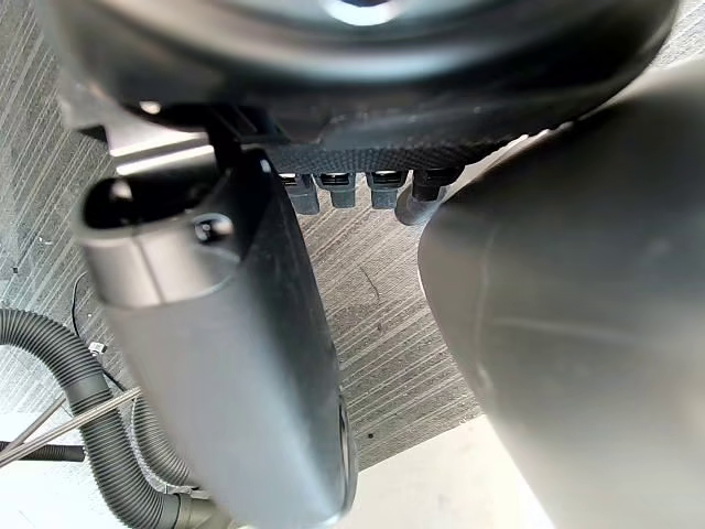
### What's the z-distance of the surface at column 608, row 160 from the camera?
6.0cm

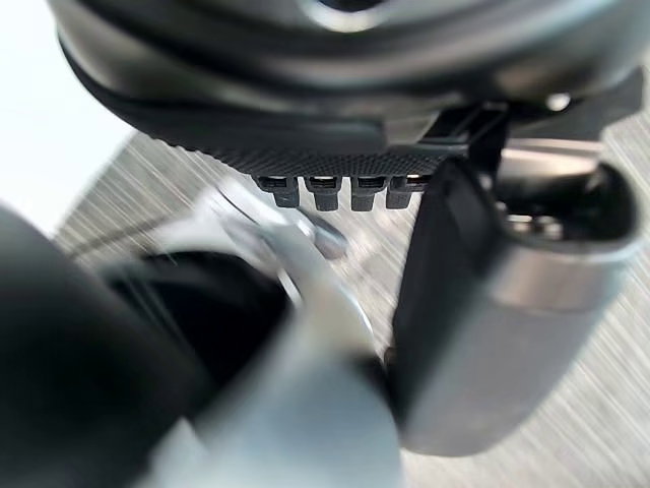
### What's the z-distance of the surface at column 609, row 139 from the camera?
56.0cm

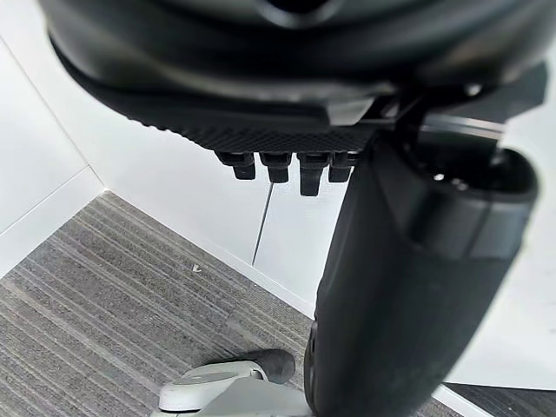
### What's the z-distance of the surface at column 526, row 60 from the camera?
4.3cm

